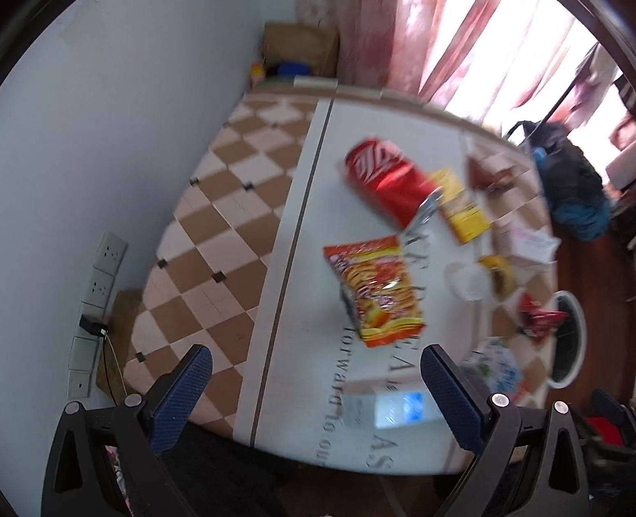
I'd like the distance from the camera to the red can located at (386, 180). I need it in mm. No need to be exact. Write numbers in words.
two hundred forty-one millimetres
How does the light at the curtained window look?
Very bright and overexposed
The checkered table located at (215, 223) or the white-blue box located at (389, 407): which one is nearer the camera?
the white-blue box
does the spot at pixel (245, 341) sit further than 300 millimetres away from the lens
no
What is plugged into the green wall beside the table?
The wall is not green but a pale bluish white, and a black plug with a cable is in the socket strip there.
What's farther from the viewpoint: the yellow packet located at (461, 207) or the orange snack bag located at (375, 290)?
the yellow packet
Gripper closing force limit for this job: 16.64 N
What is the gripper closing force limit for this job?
16.64 N
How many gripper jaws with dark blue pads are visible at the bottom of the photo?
There are two gripper jaws with dark blue pads.
